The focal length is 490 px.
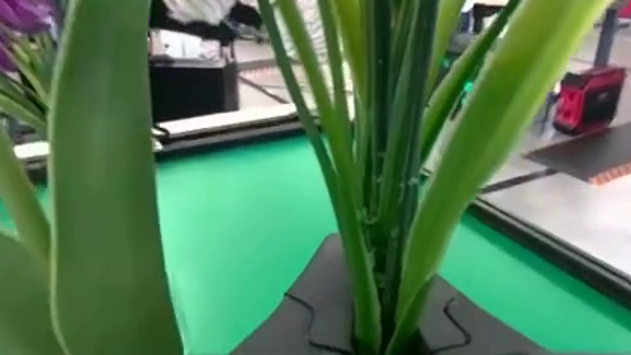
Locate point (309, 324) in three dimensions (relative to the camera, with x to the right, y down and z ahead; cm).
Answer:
(-0.1, 2.0, 6.6)

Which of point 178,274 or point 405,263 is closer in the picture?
point 405,263

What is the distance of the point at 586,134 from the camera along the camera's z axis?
327.6 centimetres

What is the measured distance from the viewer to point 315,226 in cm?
54.7

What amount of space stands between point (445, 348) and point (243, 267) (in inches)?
16.91

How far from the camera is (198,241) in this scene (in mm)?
521

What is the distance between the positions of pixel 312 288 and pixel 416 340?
0.018m

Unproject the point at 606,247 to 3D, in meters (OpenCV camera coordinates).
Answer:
(1.207, 0.291, 2.042)

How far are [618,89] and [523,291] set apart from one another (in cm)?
350.2

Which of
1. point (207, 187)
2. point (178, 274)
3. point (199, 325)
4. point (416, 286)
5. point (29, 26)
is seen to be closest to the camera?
point (416, 286)

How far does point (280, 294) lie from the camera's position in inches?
17.25

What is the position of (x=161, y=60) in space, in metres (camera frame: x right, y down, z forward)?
(-0.927, -0.703, 2.915)

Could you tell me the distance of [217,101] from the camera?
2816 mm

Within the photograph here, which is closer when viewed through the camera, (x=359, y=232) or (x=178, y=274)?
(x=359, y=232)

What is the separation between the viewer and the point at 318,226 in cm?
54.7

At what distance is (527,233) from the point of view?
1.648 ft

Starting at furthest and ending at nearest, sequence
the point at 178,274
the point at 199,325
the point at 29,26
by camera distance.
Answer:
the point at 178,274 → the point at 199,325 → the point at 29,26

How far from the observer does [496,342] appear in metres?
0.061

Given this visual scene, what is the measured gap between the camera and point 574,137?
3223 mm

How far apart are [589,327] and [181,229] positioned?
40.6cm

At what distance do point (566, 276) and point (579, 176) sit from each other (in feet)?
8.267
